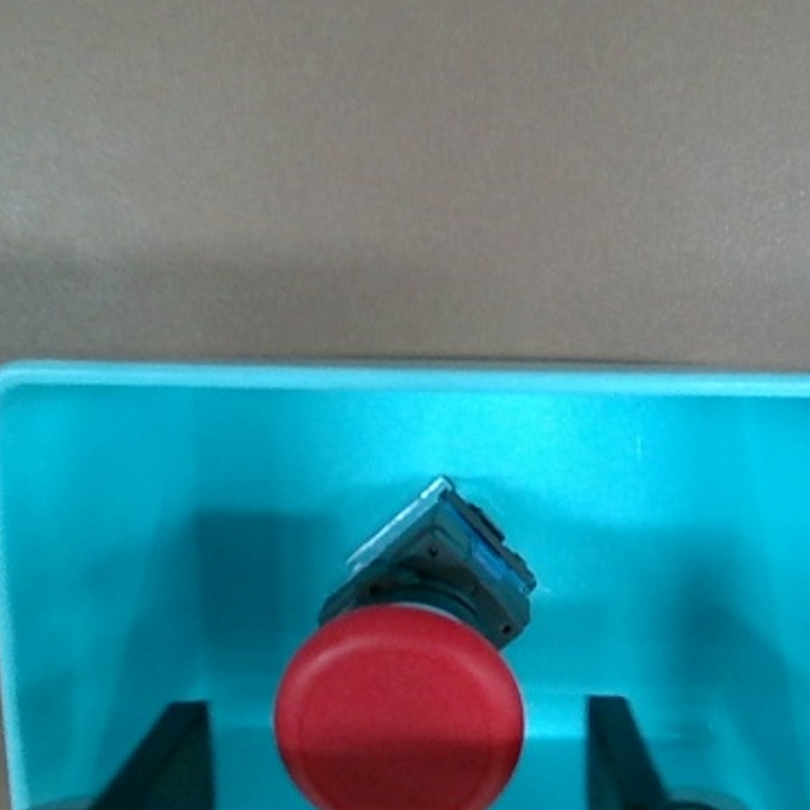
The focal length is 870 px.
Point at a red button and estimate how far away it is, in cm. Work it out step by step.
Location: (399, 722)
Opposite edges: (291, 667), (508, 776)
Size in pixels = sqrt((508 - 291)^2 + (776 - 667)^2) = 243 px
Physical size: about 3.6 cm
Distance from the camera = focal length * physical size / size in pixels = 870 * 3.6 / 243 = 12.9 cm
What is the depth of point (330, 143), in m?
0.19
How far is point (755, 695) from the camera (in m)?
0.18
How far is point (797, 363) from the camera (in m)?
0.19
